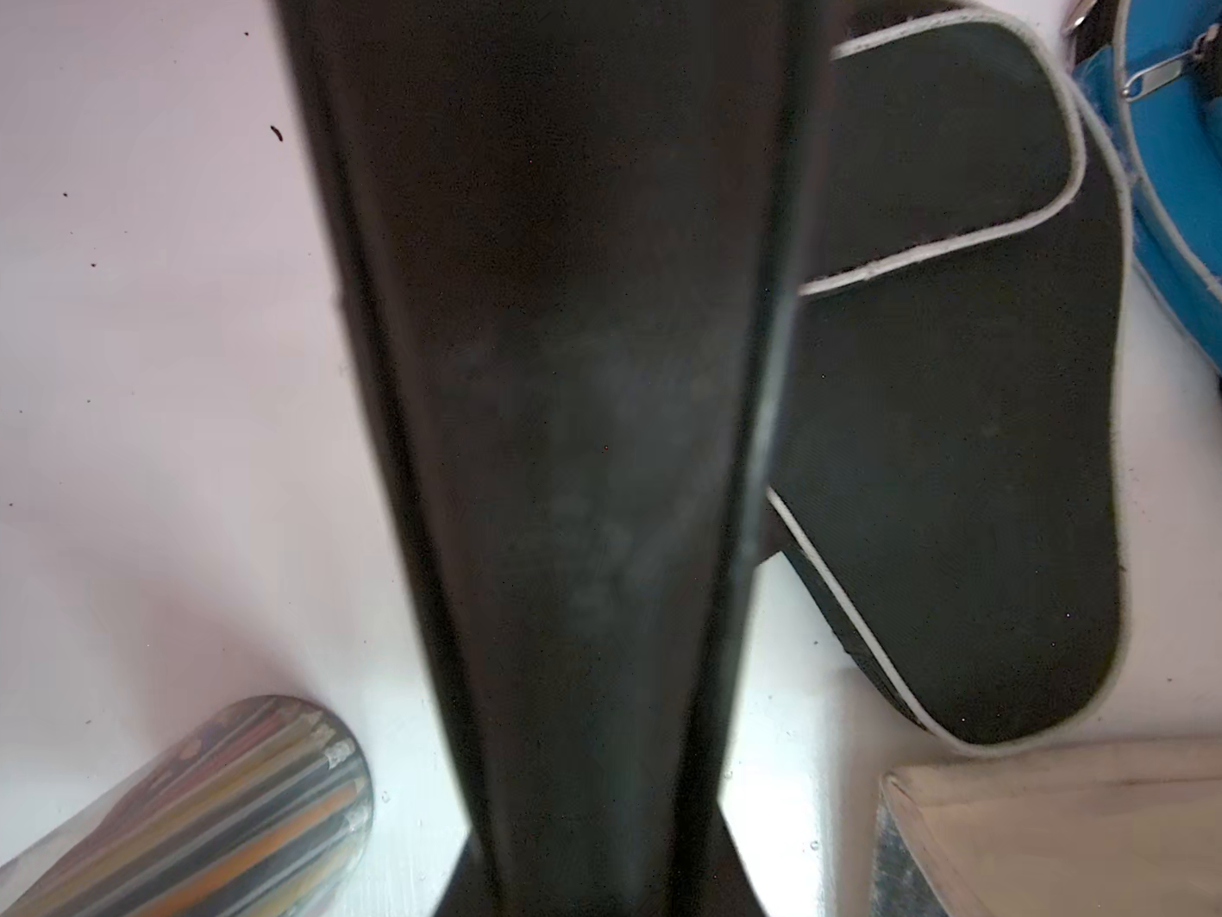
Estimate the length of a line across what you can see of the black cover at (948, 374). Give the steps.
Actual size ≈ 26.0 cm
Endpoints: (945, 737), (951, 16)
Size in pixels = √((951 - 945)² + (737 - 16)²) = 721 px
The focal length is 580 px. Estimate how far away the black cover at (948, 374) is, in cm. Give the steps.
Distance = focal length · actual size / size in pixels = 580 · 26.0 / 721 = 20.9 cm
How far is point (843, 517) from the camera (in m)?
0.228
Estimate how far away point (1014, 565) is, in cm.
22.2
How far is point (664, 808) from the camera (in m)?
0.067
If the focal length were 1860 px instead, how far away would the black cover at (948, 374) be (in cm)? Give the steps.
Distance = focal length · actual size / size in pixels = 1860 · 26.0 / 721 = 67.1 cm
